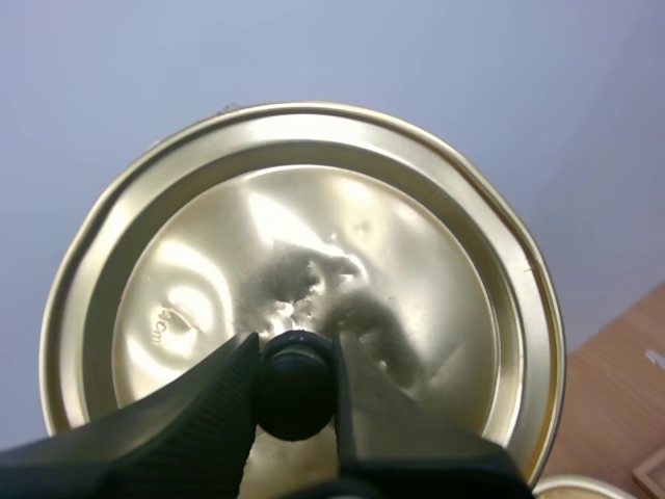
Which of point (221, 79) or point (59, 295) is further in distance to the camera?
point (221, 79)

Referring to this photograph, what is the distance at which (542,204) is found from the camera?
1.305 feet

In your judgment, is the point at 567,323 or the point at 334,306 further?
the point at 567,323

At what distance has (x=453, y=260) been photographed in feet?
0.465

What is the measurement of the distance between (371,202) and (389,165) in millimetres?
14

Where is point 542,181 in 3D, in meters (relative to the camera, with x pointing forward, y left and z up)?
(0.382, -0.193, 0.064)

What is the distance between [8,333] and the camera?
30.2 centimetres

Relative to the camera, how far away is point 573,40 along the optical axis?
0.321m

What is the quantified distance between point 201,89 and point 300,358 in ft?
0.768

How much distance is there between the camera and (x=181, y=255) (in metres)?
0.141

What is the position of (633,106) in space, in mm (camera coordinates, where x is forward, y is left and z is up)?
(379, -278, 135)

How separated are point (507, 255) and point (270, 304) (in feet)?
0.268

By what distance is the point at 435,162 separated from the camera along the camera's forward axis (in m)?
0.131

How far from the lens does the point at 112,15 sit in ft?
0.789

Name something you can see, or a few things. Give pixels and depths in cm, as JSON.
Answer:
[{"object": "lid", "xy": [312, 250], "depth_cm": 14.1}]

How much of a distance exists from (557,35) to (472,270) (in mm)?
276

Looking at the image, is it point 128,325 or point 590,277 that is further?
point 590,277

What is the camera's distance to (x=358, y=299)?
14.2 centimetres
